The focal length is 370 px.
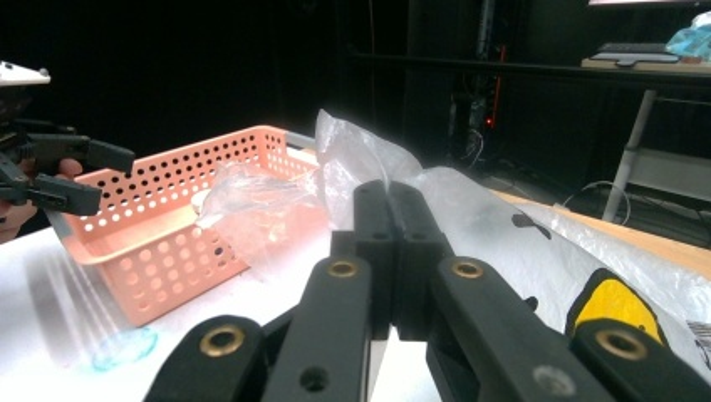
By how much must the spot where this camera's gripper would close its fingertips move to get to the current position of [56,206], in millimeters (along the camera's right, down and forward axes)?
(-227, -2, 152)

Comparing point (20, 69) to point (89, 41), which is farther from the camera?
point (89, 41)

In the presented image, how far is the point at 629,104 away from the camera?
139.3 centimetres

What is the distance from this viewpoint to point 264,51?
4.557 feet

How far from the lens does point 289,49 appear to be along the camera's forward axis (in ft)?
4.825

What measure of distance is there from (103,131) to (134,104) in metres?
0.119

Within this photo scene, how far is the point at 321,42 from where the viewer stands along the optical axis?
145.2cm

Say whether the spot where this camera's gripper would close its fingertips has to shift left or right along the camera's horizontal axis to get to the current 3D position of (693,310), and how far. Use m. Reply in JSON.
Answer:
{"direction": "right", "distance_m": 0.254}

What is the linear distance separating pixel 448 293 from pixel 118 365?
1.055 ft

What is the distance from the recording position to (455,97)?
5.948ft

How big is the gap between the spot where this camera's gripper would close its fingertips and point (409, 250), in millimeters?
35

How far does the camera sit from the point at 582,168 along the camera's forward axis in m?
1.584

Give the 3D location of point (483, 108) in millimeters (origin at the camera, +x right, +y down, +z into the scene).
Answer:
(668, -482, 1884)

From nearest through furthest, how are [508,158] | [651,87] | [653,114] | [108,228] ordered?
[108,228] < [651,87] < [653,114] < [508,158]

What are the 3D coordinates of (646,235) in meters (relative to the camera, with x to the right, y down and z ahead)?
(0.342, 0.041, 0.424)

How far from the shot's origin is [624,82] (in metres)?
0.866

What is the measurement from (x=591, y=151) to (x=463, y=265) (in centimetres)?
177.9

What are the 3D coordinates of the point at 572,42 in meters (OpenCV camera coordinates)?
(0.976, -0.710, 1.620)

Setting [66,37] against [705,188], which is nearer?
[66,37]

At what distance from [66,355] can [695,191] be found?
1.747 metres

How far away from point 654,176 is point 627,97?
31.8 centimetres

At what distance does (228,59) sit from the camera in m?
1.280

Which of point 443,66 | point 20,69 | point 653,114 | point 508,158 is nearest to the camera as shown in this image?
point 20,69

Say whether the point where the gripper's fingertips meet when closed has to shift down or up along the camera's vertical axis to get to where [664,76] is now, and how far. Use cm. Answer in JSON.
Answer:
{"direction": "up", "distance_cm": 28.7}

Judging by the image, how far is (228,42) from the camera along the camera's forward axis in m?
1.264

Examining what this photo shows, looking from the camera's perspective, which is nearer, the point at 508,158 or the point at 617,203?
the point at 617,203

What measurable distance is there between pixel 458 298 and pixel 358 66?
1494 mm
